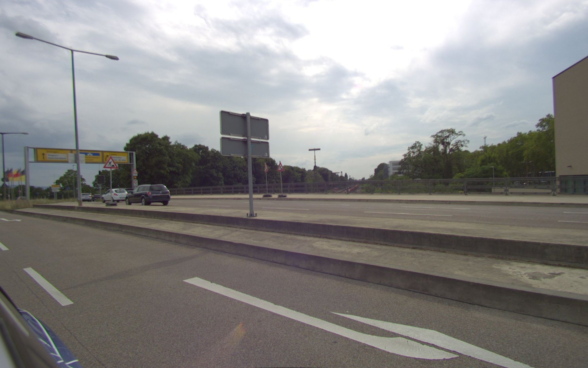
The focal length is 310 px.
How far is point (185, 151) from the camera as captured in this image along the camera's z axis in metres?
64.5

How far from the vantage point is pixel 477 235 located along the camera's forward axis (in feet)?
16.1

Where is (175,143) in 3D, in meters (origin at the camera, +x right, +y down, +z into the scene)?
(-24.72, -8.36, 66.31)

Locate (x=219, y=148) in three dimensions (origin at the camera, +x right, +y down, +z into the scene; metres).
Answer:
(-1.88, -0.89, 8.23)

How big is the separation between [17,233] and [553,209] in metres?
20.9

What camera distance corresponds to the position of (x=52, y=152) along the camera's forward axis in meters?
38.5

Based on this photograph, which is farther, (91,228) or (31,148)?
(31,148)

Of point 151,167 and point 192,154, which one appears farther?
point 192,154

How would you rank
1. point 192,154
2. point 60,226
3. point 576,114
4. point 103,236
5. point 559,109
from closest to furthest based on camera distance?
point 103,236 < point 60,226 < point 576,114 < point 559,109 < point 192,154

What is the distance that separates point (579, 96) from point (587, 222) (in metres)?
37.5

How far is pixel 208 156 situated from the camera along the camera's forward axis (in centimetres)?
7446

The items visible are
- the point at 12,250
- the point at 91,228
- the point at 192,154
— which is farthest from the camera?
the point at 192,154

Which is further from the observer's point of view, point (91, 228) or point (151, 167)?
point (151, 167)

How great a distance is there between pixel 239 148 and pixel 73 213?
14938 mm

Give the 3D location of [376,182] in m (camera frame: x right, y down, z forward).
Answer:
(6.94, -0.01, 24.37)

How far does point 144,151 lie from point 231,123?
171ft

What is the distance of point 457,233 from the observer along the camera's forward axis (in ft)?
17.1

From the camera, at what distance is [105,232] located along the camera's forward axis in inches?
432

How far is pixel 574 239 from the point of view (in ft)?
14.6

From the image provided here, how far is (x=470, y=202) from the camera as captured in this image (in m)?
16.0

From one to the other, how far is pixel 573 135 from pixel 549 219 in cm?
3767

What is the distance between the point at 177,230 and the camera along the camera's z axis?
29.5ft

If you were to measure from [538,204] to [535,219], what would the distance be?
22.8 ft
